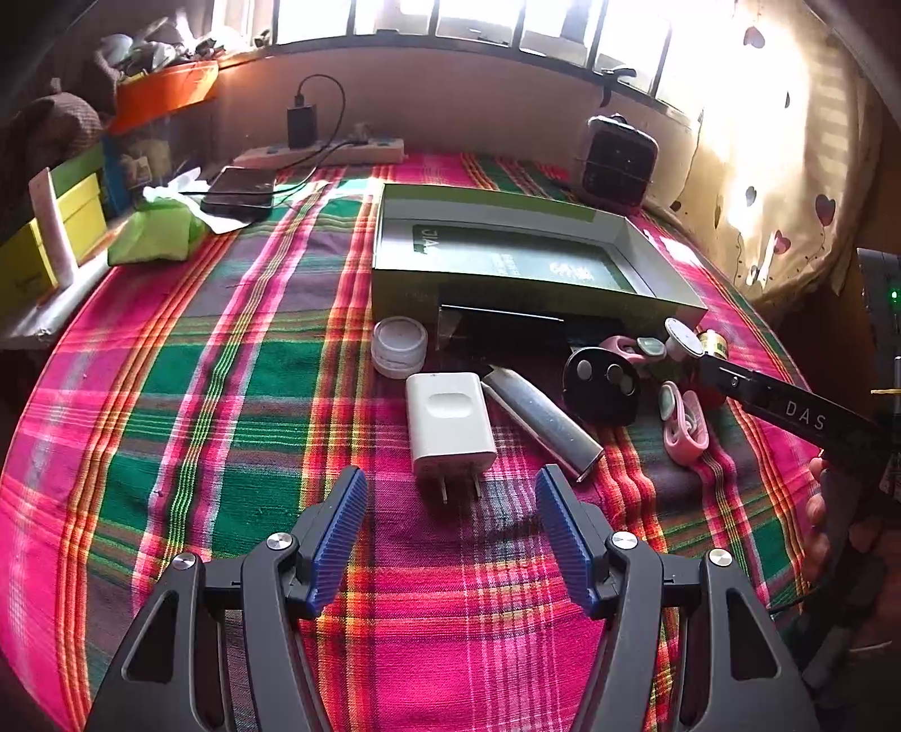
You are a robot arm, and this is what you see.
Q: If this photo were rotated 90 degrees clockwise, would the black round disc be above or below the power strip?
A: below
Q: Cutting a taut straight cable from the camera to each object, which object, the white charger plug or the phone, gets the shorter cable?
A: the white charger plug
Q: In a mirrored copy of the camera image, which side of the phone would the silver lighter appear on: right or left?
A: left
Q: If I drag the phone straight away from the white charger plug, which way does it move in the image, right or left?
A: left
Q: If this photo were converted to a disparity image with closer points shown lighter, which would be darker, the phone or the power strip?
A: the power strip
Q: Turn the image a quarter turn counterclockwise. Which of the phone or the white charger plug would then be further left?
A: the phone
